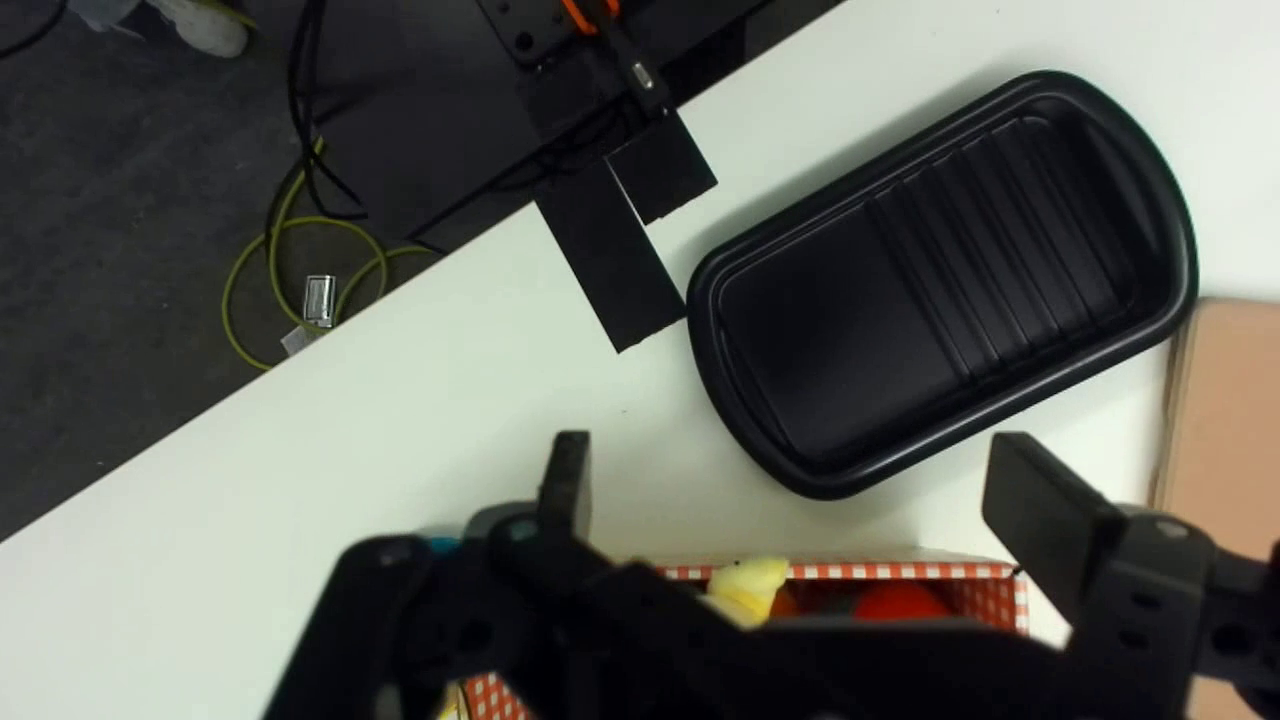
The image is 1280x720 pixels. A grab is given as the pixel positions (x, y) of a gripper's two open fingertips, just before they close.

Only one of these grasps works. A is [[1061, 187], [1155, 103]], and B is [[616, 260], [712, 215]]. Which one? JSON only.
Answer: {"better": "A", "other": "misses"}

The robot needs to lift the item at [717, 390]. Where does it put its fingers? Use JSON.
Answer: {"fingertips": [[966, 372], [1002, 434]]}

